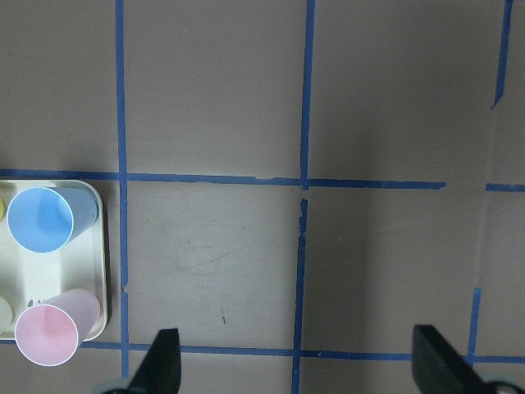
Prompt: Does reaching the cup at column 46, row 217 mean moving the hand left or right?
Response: Left, I think.

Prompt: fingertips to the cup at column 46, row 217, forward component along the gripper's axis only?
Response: 31.7 centimetres more.

